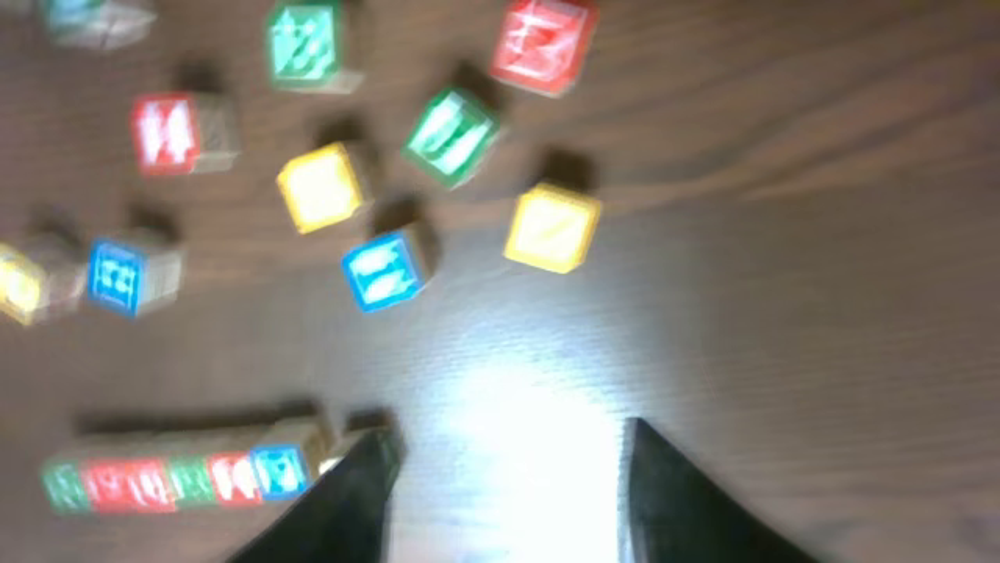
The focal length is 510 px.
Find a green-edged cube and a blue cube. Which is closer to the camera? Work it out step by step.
Green-edged cube: pixel (310, 38), depth ≈ 21.8 cm
Blue cube: pixel (383, 265), depth ≈ 24.1 cm
Compare the depths: 21.8 < 24.1
Closer to the camera: green-edged cube
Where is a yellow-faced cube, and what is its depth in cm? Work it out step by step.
Position in the image: (557, 213)
Opposite edges: (541, 268), (564, 190)
Size in pixels = sqrt((564 - 541)^2 + (268 - 190)^2) = 81 px
True size ≈ 3.6 cm
Depth = focal length * true size / size in pixels = 510 * 3.6 / 81 = 22.7 cm
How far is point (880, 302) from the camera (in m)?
0.238
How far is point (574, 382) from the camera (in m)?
0.275
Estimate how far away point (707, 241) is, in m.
0.243
